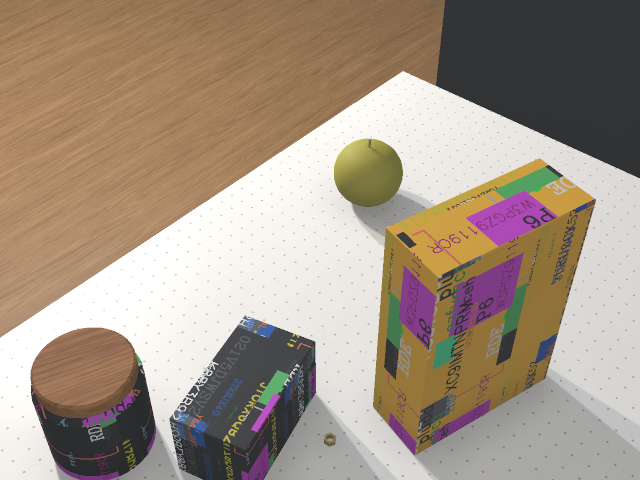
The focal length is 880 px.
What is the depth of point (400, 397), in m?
0.72
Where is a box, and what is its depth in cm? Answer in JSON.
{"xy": [245, 403], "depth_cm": 69.2}
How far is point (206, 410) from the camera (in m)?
0.69
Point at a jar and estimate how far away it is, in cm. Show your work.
Pixel: (93, 403)
Opposite edges: (40, 422), (147, 386)
Size in the image = √((147 - 40)² + (422 - 386)²) = 113 px
Real size ≈ 8.5 cm
Depth = focal length × real size / size in the image = 880 × 8.5 / 113 = 66.2 cm
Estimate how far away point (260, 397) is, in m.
0.70
